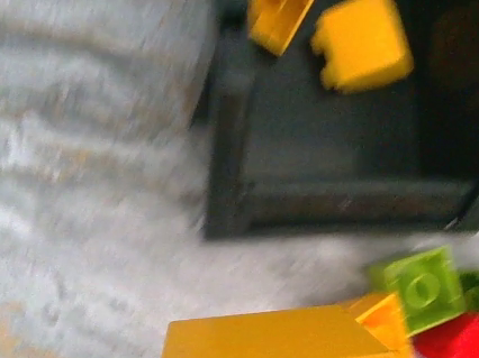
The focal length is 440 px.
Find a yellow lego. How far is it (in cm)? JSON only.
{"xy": [360, 37], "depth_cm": 18.8}
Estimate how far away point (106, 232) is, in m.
0.175
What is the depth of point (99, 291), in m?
0.172
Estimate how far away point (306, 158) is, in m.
0.200
